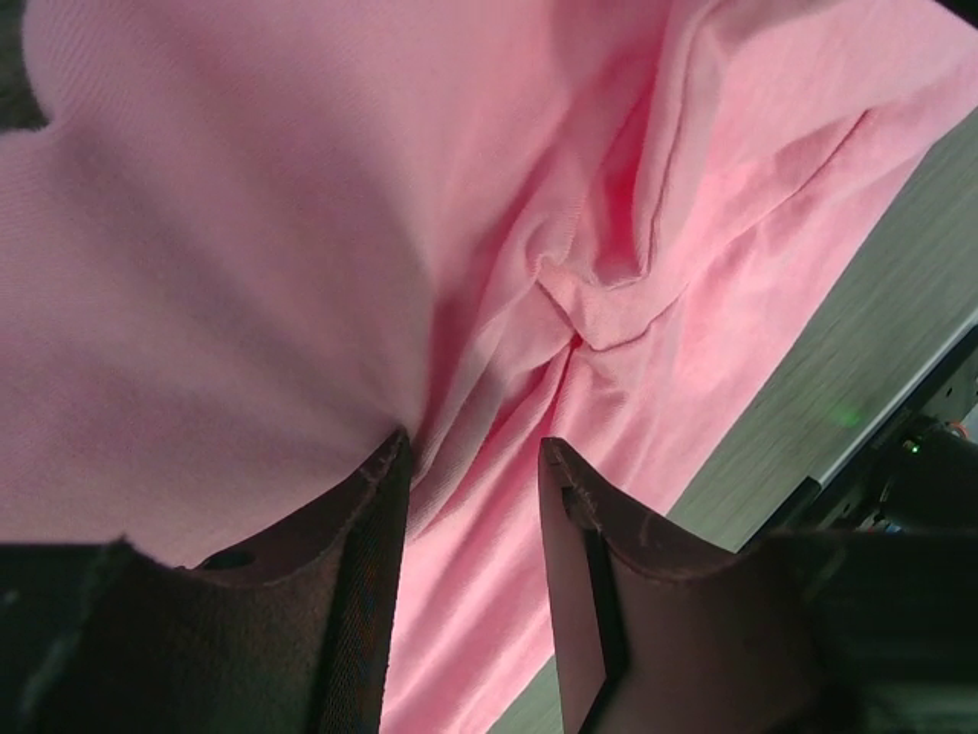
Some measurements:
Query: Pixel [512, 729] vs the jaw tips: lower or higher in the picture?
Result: lower
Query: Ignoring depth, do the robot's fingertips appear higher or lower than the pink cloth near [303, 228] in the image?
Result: lower
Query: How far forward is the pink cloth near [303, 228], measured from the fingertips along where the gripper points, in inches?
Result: 0.4 inches
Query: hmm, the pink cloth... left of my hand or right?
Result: left
